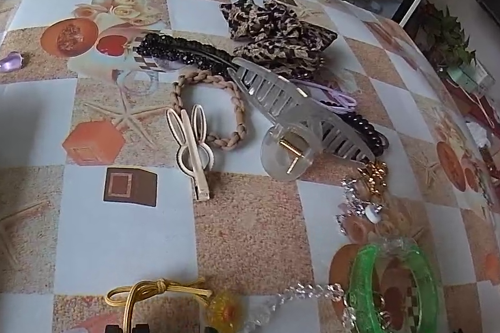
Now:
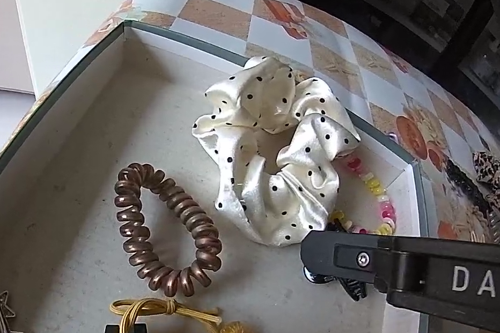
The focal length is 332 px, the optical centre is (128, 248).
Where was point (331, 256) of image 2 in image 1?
moved
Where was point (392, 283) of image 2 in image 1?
moved
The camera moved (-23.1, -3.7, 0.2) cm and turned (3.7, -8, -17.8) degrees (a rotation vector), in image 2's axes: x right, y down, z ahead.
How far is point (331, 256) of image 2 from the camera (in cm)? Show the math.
Match in image 1: it moved, so can't triangulate
Estimated depth ≈ 13.2 cm
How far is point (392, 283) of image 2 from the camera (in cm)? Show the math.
Match in image 1: it moved, so can't triangulate
Estimated depth ≈ 9.7 cm
